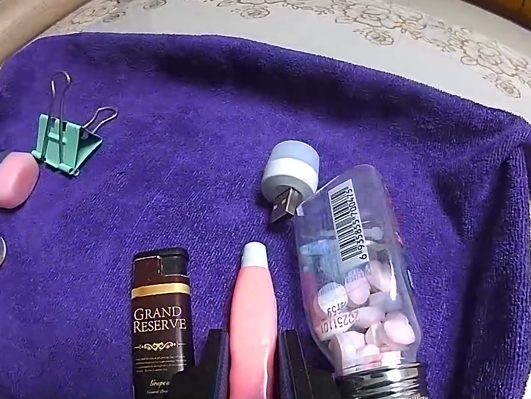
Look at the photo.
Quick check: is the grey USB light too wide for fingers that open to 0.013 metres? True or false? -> true
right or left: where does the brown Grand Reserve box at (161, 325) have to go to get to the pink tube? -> right
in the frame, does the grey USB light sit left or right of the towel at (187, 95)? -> right
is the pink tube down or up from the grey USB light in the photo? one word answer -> down
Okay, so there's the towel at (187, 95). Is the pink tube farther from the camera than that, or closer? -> closer
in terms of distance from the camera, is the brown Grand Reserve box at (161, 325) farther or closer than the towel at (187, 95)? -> closer
